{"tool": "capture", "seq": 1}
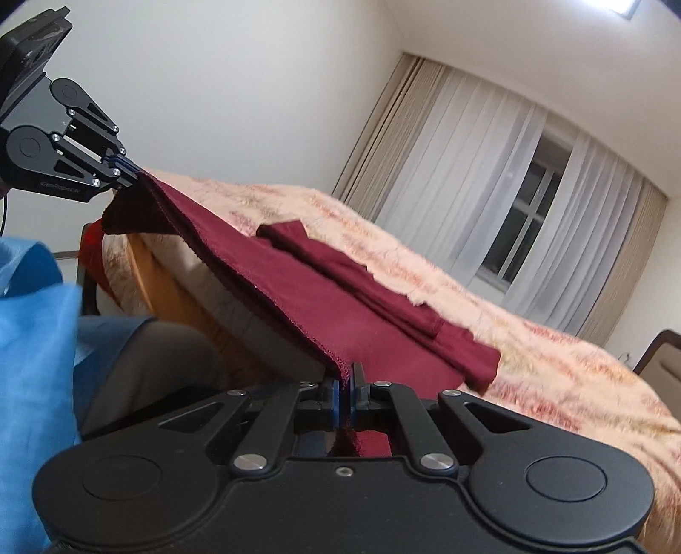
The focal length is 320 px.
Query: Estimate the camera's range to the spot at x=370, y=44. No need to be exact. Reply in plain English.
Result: In camera coordinates, the spot at x=370, y=44 has a depth of 218 centimetres.
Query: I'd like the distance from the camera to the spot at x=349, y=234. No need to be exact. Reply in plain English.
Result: The z-distance from the camera to the spot at x=349, y=234 is 96 centimetres.
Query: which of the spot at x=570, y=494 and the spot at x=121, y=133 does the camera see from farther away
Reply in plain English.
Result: Between the spot at x=570, y=494 and the spot at x=121, y=133, the one lying at greater depth is the spot at x=121, y=133.
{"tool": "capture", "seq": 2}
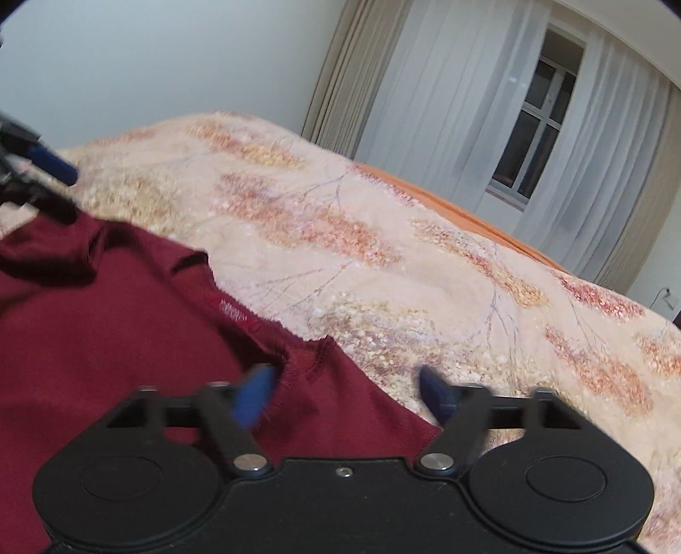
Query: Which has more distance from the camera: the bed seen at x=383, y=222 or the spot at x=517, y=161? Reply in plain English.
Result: Comparing how far the spot at x=517, y=161 and the bed seen at x=383, y=222 are from the camera, the farther is the spot at x=517, y=161.
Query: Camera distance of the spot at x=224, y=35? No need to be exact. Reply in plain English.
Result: From the lens, the spot at x=224, y=35 is about 130 centimetres away.
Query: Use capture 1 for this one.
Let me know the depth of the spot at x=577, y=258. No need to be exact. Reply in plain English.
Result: The depth at the spot at x=577, y=258 is 244 centimetres.
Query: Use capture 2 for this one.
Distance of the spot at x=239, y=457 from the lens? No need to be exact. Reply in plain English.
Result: The spot at x=239, y=457 sits 6 centimetres from the camera.
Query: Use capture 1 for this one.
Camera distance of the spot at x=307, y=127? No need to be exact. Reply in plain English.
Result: The z-distance from the camera to the spot at x=307, y=127 is 229 centimetres.
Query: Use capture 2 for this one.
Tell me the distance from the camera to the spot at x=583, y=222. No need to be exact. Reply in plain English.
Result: Seen from the camera, the spot at x=583, y=222 lies at a depth of 200 centimetres.
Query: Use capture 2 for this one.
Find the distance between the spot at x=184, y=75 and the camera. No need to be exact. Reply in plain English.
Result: The camera is separated from the spot at x=184, y=75 by 128 centimetres.
